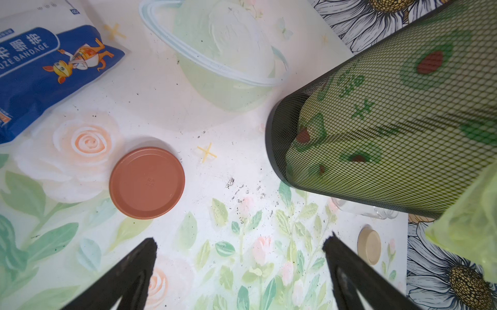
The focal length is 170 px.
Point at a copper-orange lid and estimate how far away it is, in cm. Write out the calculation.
Pixel: (147, 177)
Opposite edges: (141, 148), (152, 217)
Apparent size = √((152 − 141)² + (217 − 148)²) = 70 px
True size ≈ 7.8 cm
Distance = focal length × true size ÷ apparent size = 170 × 7.8 ÷ 70 = 18.9 cm
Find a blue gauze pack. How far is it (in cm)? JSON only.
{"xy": [56, 55], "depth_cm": 16.0}
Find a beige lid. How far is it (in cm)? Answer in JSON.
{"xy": [368, 241], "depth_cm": 44.6}
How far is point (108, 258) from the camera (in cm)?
19.4
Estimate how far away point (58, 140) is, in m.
0.182
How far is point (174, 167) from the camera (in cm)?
22.0
